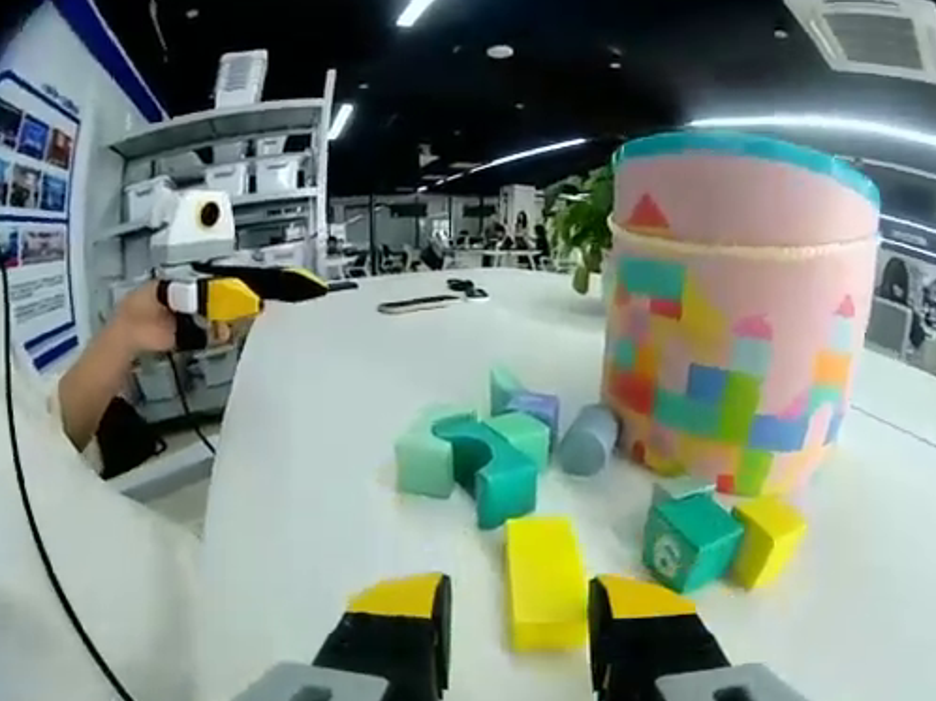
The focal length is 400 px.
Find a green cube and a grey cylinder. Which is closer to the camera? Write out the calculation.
Green cube: at (688, 536), depth ≈ 13.6 cm
Grey cylinder: at (587, 440), depth ≈ 22.1 cm
Depths: 13.6 < 22.1
Closer to the camera: green cube
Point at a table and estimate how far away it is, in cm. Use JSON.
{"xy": [326, 431], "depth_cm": 27.4}
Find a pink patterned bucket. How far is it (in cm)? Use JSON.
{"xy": [739, 318], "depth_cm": 17.0}
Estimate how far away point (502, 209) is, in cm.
558.4
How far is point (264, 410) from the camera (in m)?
0.306
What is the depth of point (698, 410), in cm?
19.9
